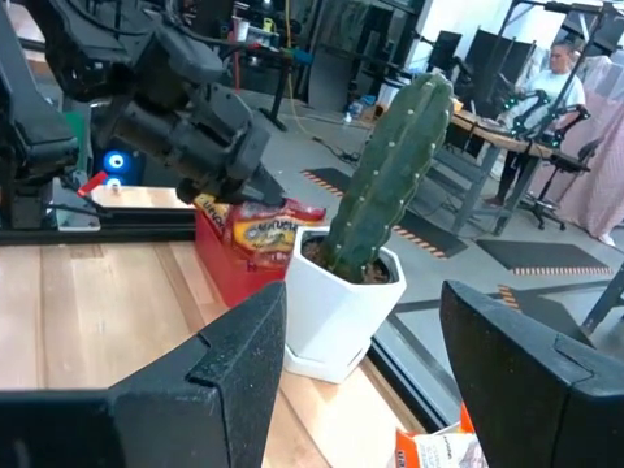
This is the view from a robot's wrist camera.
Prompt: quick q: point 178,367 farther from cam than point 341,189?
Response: No

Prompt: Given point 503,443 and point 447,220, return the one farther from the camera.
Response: Point 447,220

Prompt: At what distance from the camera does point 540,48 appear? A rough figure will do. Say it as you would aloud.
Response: Three hundred fifty-six centimetres

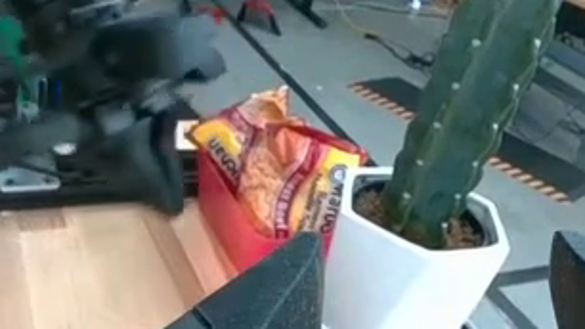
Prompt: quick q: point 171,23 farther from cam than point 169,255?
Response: No

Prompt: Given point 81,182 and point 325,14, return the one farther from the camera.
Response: Point 325,14

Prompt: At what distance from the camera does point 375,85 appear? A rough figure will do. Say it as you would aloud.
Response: Three hundred seventy-nine centimetres

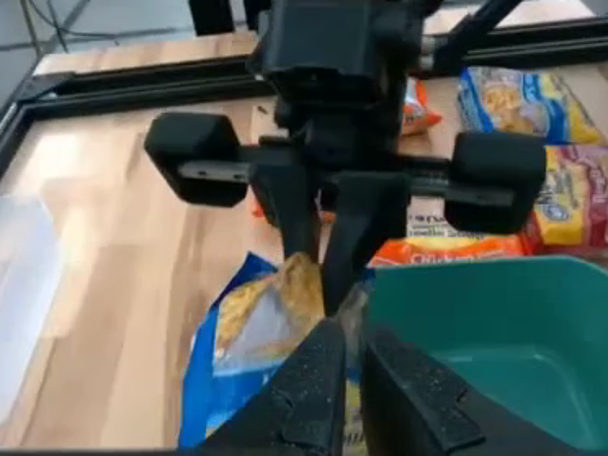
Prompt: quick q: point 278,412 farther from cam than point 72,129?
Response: No

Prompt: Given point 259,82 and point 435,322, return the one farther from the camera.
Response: Point 259,82

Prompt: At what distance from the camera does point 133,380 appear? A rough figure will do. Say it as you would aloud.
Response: Thirty-seven centimetres

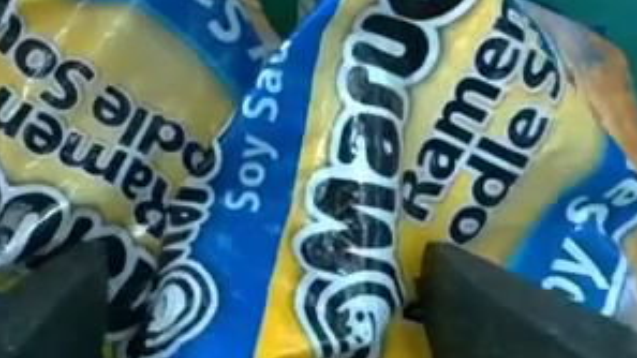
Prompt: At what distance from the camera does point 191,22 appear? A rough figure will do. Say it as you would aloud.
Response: Eleven centimetres

